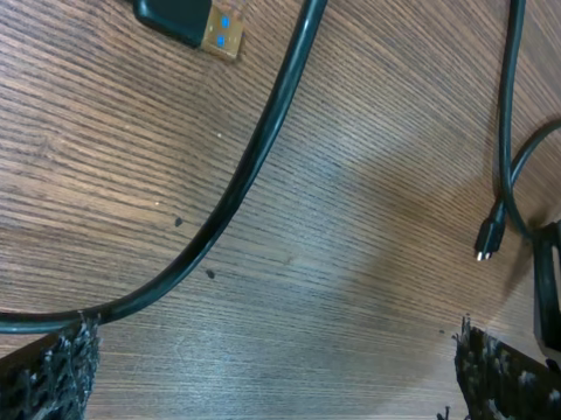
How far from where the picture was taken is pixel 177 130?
0.424ft

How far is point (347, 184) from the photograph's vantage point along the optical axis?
0.565 feet

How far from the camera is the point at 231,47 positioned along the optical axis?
0.127 meters

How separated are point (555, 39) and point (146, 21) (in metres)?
0.210

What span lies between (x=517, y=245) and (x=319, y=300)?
16.3 centimetres

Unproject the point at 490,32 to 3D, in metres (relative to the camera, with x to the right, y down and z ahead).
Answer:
(0.099, -0.084, 0.177)

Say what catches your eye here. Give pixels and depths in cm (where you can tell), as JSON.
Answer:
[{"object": "USB plug", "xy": [189, 18], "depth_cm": 11.1}, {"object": "cable", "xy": [258, 152]}]

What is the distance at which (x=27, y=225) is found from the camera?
0.119 metres

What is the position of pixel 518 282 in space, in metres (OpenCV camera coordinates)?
(0.181, 0.055, 0.284)

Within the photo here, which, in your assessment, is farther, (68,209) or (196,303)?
(196,303)

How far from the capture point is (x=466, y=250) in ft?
0.771

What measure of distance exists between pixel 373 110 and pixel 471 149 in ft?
0.244

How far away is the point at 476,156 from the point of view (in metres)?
0.206

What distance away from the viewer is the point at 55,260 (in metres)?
0.127

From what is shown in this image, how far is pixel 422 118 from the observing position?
178 millimetres

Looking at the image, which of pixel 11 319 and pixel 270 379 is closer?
pixel 11 319

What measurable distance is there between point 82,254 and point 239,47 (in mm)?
89

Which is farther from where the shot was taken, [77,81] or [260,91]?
[260,91]
